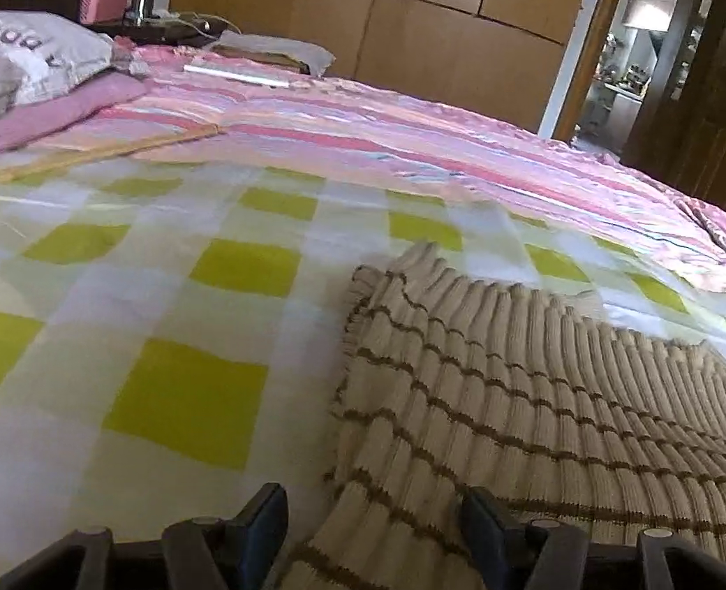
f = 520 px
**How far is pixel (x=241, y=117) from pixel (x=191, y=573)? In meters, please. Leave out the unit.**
0.683

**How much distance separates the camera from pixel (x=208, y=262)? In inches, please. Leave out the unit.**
11.2

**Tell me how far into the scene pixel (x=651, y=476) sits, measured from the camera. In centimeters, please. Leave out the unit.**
17.5

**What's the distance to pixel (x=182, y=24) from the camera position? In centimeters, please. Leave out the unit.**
122.0

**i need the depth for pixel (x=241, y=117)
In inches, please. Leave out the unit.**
26.6

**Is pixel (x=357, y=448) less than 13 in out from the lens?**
Yes

